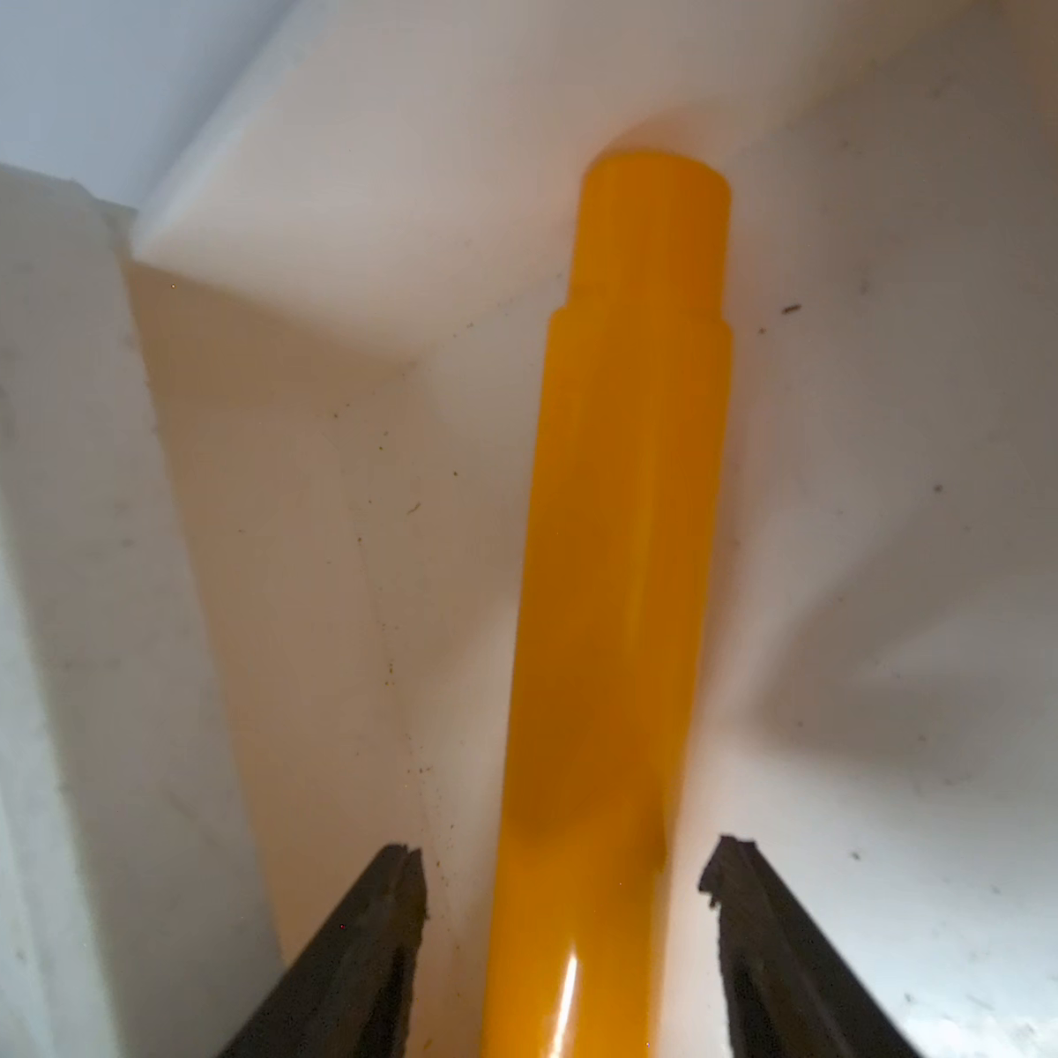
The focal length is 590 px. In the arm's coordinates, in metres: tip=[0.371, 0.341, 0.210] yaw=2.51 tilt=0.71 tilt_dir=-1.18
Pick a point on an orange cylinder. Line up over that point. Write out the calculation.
Orange cylinder: at (637, 336)
Where the gripper would land: (582, 866)
Error right in the picture ≈ 0.003 m
Error up in the picture ≈ 0.080 m
Picture right, in the arm's axes = (cos(yaw), sin(yaw)) = (cos(2.51), sin(2.51)) = (-0.807, 0.590)
Picture up, in the arm's axes = (-sin(yaw), cos(yaw)) = (-0.590, -0.807)
Move = error right × picture right + error up × picture up = 0.003 × (-0.807, 0.590) + 0.080 × (-0.590, -0.807) = (-0.050, -0.063) m
Target = tip + move = (0.371, 0.341) + (-0.050, -0.063) = (0.321, 0.278) m
Length of the move = √((-0.050)² + (-0.063)²) = 0.080 m
Lined up before the move (within 0.02 m)? 0.080 ≥ 0.02, so no
